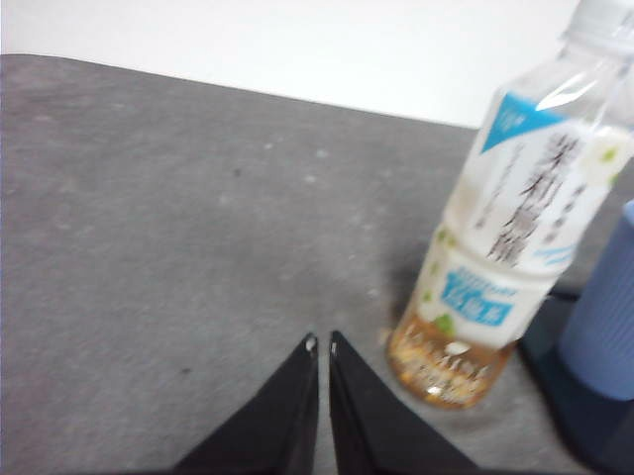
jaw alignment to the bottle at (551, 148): Right: 9 centimetres / up: 4 centimetres.
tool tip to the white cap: 16 centimetres.
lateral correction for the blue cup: Right: 17 centimetres.
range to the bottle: 18 centimetres.
